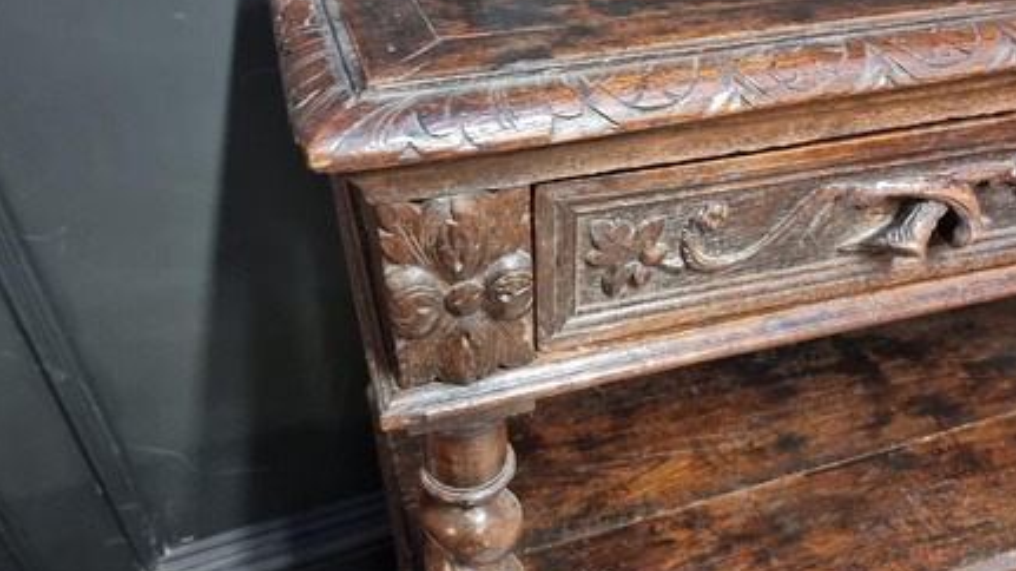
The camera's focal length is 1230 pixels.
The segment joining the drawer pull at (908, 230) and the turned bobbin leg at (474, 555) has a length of 16 inches.
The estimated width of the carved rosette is 4 inches.
